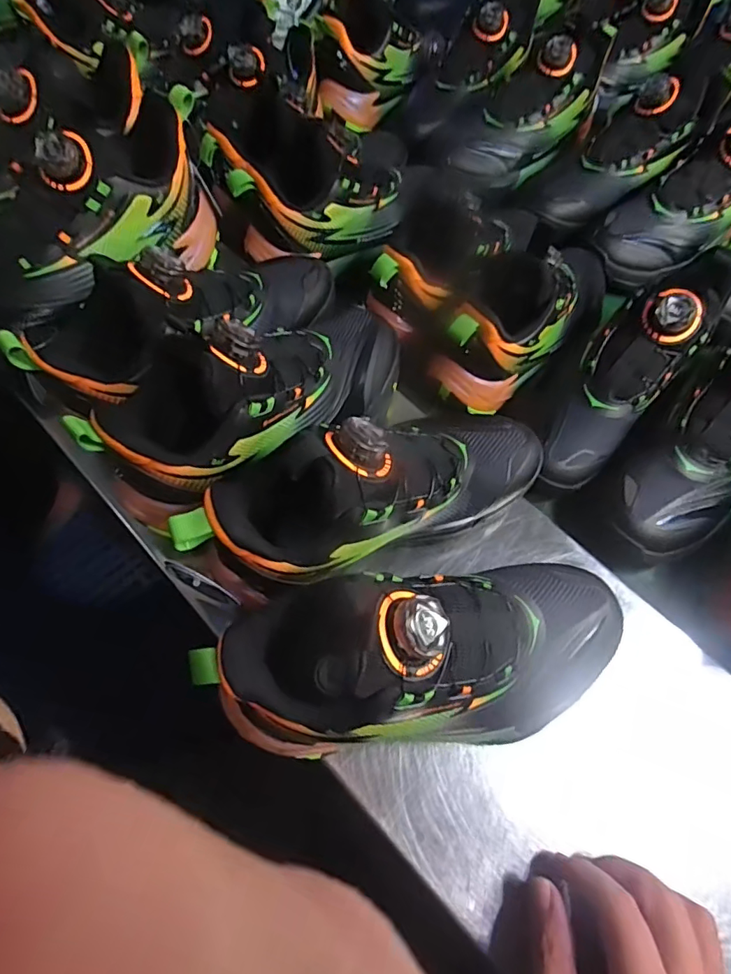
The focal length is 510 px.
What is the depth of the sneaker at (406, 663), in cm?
27.3
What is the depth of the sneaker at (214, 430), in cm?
34.5
